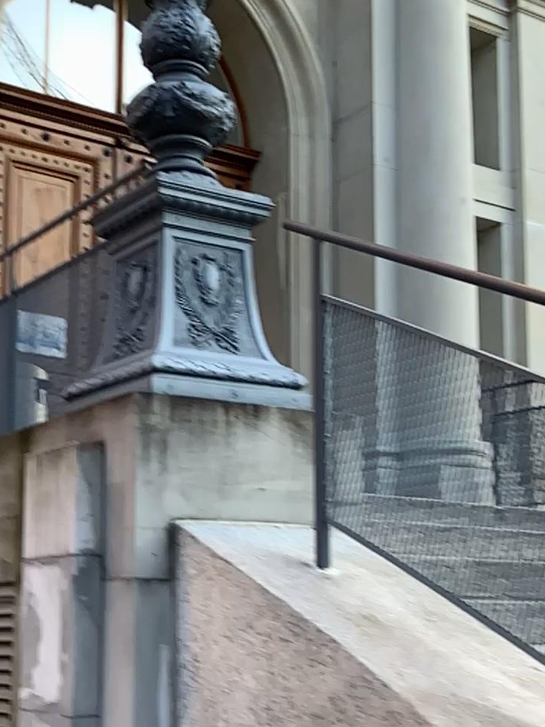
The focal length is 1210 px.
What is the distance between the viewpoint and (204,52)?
4.31 metres

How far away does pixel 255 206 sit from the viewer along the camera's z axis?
13.7 ft

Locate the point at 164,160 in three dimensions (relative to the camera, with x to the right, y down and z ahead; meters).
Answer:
(-0.36, -0.68, 4.10)

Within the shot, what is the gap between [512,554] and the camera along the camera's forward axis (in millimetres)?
2855

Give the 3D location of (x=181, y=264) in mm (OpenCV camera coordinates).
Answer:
(-301, -330, 4015)

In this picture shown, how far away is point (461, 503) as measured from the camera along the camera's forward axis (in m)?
3.02

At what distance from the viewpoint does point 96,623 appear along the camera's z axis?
3.50 m

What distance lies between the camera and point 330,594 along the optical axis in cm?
316

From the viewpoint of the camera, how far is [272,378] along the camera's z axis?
12.5 ft

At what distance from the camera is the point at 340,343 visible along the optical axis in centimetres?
346

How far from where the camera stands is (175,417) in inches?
146
